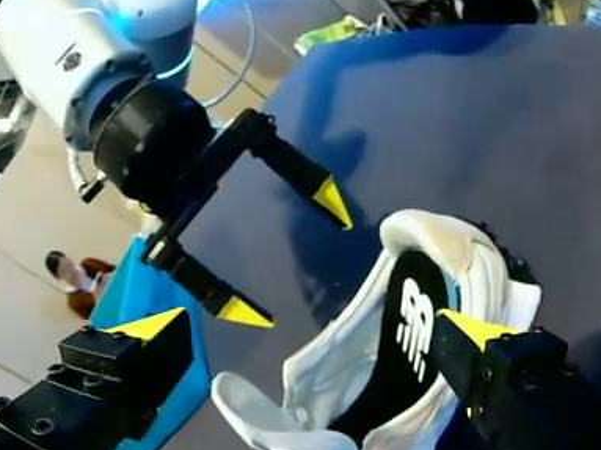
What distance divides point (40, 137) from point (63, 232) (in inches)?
30.19

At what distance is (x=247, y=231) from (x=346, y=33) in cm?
138.1

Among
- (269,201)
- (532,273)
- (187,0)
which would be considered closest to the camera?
(532,273)

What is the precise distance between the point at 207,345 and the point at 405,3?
83.28 inches

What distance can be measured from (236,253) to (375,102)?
342 millimetres

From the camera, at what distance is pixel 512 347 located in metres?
0.064

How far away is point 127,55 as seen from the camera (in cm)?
19.2

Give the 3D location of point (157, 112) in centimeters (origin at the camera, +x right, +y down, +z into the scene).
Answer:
(-7.4, -5.6, 15.2)

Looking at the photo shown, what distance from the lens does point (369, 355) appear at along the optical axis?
0.686 ft

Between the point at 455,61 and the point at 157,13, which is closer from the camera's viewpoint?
the point at 157,13

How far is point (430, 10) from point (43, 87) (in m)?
2.101

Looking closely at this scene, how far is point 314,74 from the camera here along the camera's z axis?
74.4 centimetres

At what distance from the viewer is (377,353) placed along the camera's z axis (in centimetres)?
20.8

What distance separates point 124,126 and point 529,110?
0.334 meters

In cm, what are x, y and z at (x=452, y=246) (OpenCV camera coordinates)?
(7.3, 1.2, 14.8)

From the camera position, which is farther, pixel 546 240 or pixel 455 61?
pixel 455 61

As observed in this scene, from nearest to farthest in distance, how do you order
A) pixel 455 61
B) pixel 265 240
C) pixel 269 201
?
pixel 455 61, pixel 265 240, pixel 269 201

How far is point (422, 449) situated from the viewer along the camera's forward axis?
132 millimetres

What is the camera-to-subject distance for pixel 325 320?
0.336 metres

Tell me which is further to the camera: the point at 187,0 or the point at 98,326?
the point at 98,326

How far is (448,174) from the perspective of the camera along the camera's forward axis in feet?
1.000

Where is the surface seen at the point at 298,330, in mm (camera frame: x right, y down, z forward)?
(-2, 118, 359)

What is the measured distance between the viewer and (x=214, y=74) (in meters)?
2.010
